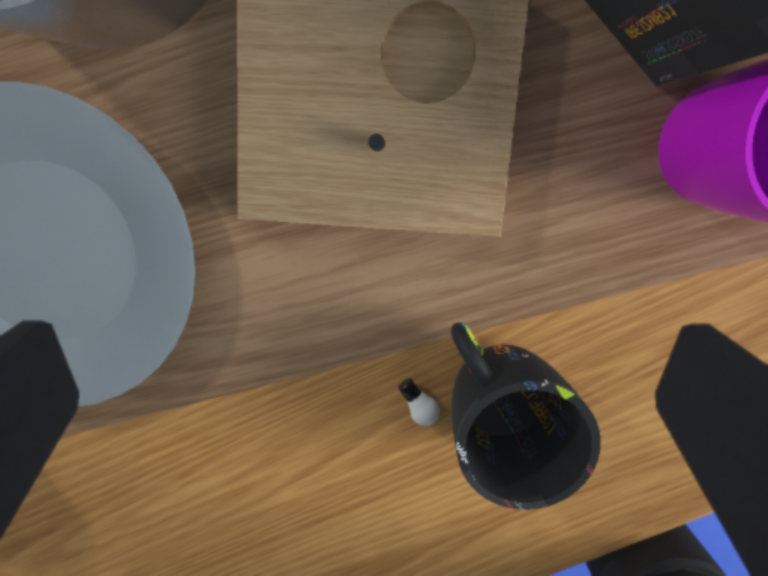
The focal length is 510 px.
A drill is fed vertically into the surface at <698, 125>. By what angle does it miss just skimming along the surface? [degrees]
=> 3
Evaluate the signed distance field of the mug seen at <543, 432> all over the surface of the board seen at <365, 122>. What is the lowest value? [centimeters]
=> 5.4
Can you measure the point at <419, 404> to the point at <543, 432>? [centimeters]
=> 8.6
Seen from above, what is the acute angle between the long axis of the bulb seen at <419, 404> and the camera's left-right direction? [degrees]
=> 55
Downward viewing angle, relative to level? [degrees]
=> 76
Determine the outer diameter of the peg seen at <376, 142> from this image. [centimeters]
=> 0.9
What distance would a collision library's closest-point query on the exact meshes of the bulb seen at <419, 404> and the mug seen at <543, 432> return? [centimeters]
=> 0.9
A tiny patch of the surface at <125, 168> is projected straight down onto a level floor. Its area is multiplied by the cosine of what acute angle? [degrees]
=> 18
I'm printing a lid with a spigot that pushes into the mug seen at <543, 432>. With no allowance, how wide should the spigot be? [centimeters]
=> 7.0
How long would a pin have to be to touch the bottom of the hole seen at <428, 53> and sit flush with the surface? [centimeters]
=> 1.0
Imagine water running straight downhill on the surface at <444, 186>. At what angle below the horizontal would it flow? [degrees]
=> 0
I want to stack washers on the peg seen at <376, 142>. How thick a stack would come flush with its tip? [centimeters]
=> 1.9
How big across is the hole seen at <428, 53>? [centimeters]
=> 5.4
